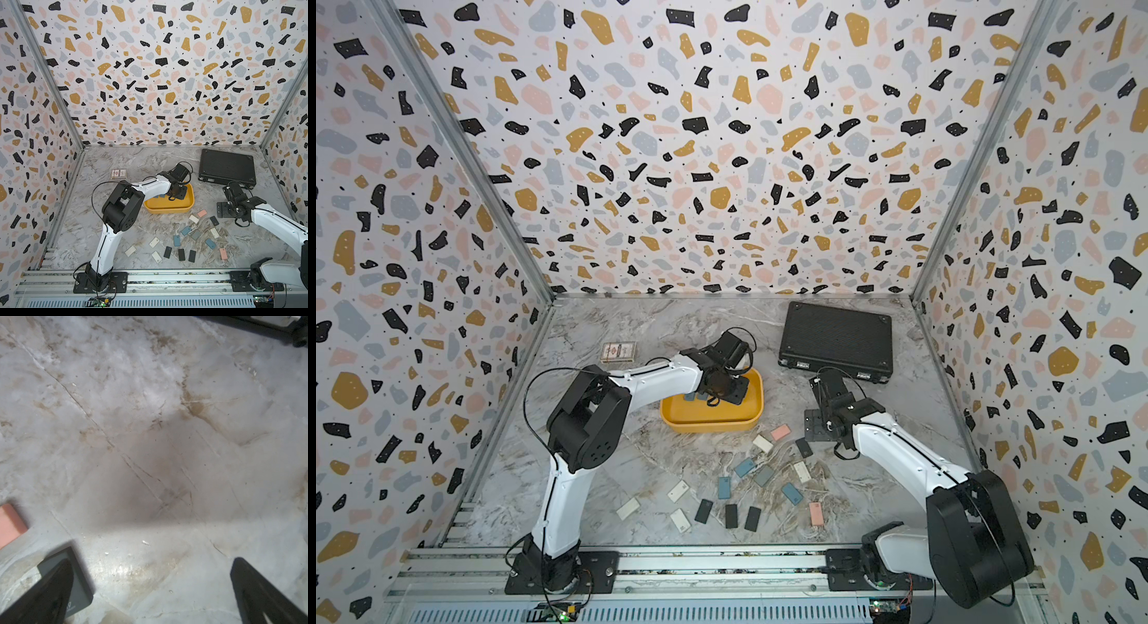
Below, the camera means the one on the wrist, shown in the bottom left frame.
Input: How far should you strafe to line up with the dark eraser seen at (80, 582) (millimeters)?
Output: left 57
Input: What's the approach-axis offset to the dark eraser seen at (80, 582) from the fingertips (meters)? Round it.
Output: 0.02
